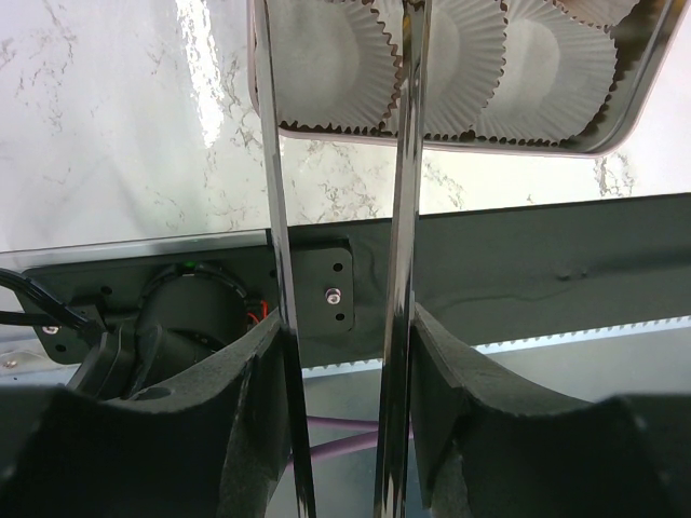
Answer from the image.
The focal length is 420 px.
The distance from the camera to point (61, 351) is 10.6 in.
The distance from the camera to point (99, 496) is 1.6 in.
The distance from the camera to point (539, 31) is 8.6 in.
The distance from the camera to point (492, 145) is 8.3 in.
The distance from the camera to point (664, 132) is 10.6 in.
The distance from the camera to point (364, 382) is 13.4 in.
